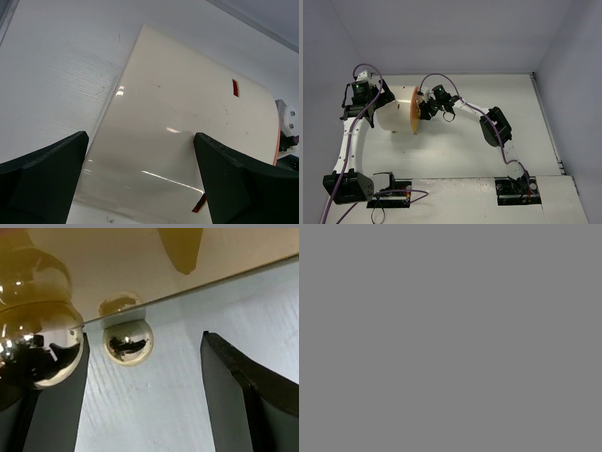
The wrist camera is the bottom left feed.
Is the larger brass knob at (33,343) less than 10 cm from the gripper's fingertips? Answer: yes
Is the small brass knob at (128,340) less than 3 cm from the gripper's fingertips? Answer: yes
